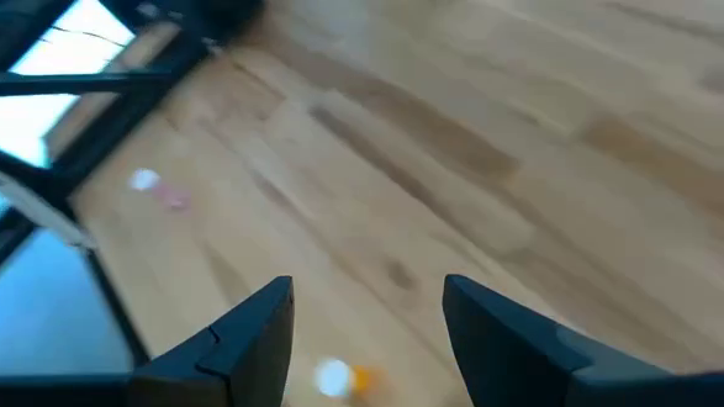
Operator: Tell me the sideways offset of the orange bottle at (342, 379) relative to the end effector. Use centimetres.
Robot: left 0.7 cm
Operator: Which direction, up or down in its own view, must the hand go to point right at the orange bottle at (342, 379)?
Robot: down
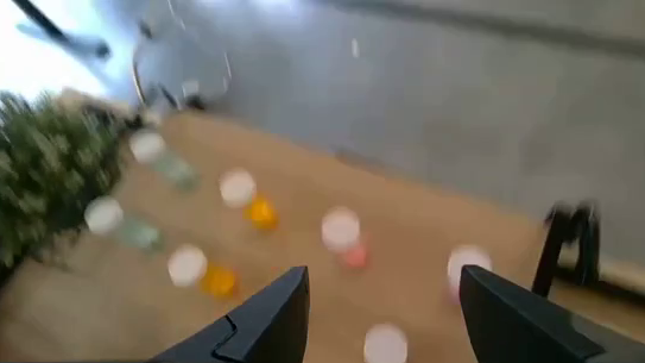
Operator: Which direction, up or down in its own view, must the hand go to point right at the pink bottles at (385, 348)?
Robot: down
